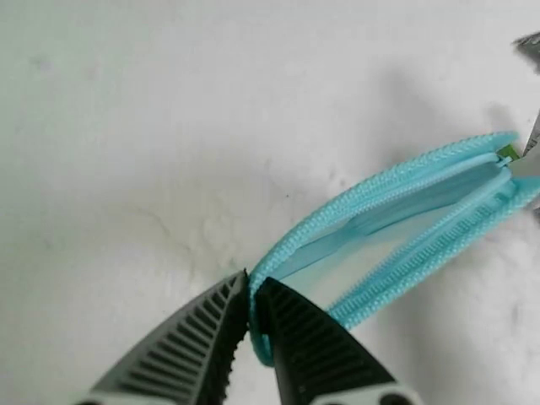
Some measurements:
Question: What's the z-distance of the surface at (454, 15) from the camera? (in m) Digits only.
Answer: 0.361

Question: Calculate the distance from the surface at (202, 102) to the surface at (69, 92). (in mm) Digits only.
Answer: 128

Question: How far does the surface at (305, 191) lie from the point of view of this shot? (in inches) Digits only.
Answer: 12.9

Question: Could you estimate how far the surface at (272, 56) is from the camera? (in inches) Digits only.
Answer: 14.2

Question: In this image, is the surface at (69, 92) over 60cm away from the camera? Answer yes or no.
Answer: no

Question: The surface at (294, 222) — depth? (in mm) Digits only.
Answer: 321

